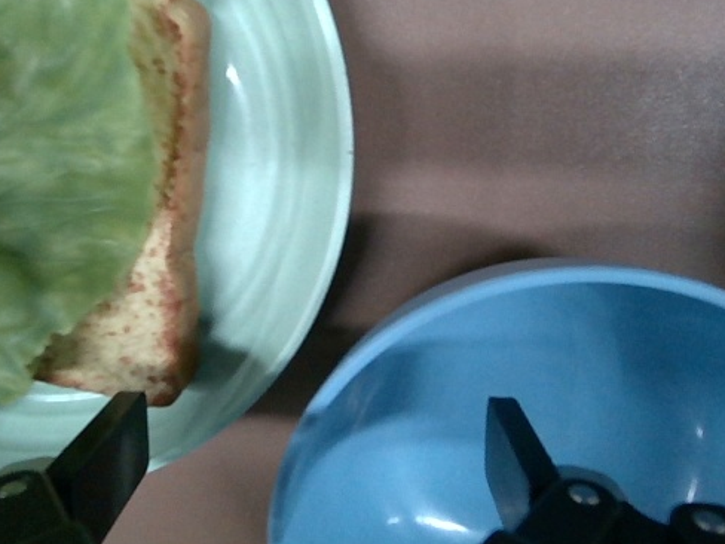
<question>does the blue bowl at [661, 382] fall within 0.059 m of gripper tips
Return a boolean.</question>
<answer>false</answer>
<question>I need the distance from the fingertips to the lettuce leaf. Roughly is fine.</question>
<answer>0.11 m</answer>
